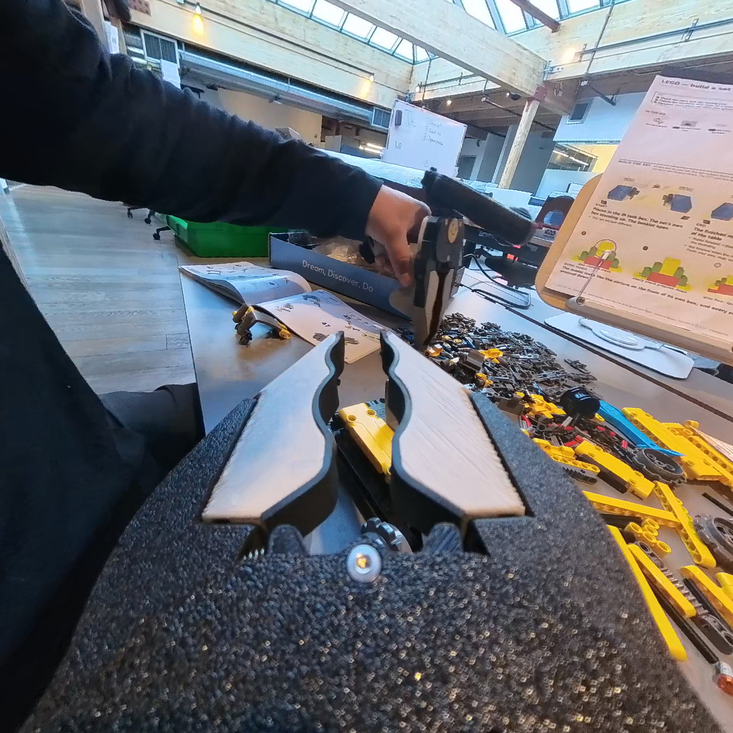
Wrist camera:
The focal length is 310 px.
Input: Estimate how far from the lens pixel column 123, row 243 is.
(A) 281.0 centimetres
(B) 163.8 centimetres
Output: A
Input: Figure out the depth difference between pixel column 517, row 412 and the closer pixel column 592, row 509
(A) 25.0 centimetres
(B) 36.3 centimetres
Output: A
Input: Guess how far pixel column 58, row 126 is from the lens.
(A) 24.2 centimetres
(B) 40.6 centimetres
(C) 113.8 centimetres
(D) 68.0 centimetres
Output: A
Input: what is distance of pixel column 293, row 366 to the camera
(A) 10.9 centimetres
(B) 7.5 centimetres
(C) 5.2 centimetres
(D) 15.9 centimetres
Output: A
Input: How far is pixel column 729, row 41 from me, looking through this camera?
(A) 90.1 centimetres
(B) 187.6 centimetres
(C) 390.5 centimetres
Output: C
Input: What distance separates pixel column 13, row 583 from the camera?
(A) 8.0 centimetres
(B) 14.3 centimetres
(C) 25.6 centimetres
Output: B
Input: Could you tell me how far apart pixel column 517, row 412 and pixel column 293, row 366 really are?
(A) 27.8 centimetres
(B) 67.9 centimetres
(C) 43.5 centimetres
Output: A
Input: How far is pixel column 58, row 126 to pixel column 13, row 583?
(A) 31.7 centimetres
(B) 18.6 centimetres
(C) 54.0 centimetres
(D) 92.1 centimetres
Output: A
